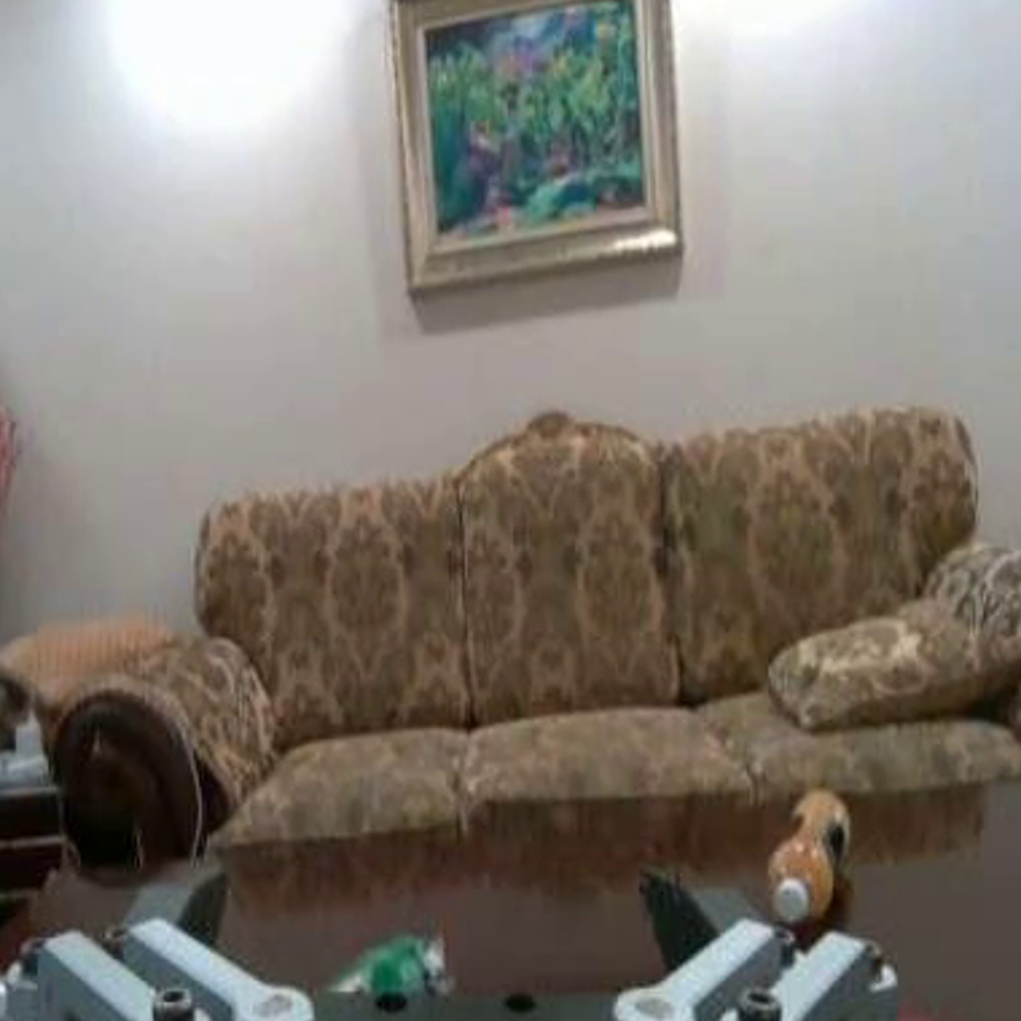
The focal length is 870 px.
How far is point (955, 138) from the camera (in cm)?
239.7
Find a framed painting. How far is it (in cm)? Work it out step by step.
Pixel: (533, 68)
Edge pixels: (400, 128), (673, 108)
Span in the image = √((673 - 400)² + (128 - 108)²) = 274 px
Actual span ≈ 78.1 cm
Distance from the camera = focal length · actual span / span in the image = 870 · 78.1 / 274 = 248.0 cm
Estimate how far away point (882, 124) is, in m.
2.42
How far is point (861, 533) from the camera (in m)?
2.15
